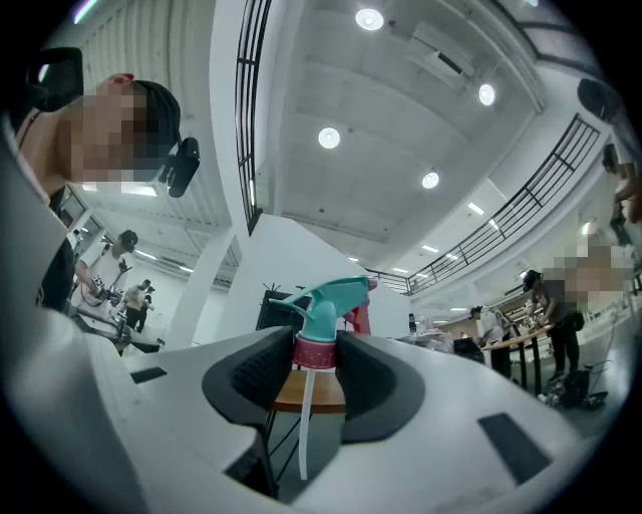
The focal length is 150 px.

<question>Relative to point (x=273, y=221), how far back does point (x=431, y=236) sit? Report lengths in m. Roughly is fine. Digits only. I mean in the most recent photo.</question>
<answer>1.3</answer>
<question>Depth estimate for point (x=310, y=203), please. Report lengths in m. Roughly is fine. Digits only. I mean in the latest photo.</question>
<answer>4.7</answer>
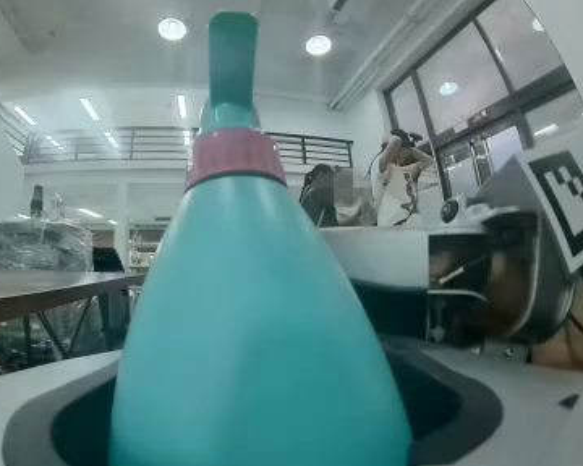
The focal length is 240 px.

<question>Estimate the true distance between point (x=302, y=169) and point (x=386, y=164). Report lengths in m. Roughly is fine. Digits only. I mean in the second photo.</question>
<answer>3.5</answer>
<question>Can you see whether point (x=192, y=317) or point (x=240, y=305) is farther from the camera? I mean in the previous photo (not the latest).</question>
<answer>point (x=240, y=305)</answer>
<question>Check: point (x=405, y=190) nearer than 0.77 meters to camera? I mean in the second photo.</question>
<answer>no</answer>
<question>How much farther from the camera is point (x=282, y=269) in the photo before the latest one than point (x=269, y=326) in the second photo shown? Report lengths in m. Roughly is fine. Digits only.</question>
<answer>2.6</answer>
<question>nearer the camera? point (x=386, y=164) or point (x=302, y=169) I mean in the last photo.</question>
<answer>point (x=386, y=164)</answer>
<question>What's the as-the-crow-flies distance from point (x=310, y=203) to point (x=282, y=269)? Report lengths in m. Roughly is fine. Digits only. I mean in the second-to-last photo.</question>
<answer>2.8</answer>
